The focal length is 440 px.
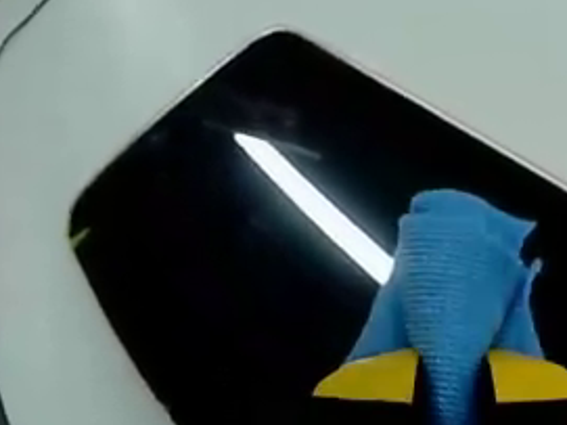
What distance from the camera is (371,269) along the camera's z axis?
14.5 centimetres

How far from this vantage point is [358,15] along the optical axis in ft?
0.712

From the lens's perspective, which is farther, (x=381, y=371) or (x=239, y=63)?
(x=239, y=63)

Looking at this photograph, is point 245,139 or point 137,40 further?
point 137,40

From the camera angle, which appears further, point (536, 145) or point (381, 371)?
point (536, 145)

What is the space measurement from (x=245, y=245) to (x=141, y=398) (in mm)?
75

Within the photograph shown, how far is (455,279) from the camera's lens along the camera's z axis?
0.102 metres

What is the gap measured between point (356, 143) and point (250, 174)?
1.80 inches

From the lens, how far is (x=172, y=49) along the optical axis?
0.843 ft

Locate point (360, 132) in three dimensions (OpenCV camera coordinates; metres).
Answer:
(0.031, -0.032, 0.173)

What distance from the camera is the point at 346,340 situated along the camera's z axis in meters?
0.137

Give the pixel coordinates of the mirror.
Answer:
(197, 252)

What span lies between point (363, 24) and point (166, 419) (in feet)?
0.668

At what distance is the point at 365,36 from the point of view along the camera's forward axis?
0.680 ft

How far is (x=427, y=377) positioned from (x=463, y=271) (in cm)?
2.9

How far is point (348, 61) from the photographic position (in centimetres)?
19.5

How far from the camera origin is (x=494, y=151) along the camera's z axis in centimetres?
14.8

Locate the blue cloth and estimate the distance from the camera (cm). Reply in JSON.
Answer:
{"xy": [455, 271], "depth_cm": 10.3}

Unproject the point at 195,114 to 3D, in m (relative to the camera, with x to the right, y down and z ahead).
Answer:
(-0.045, -0.046, 0.212)
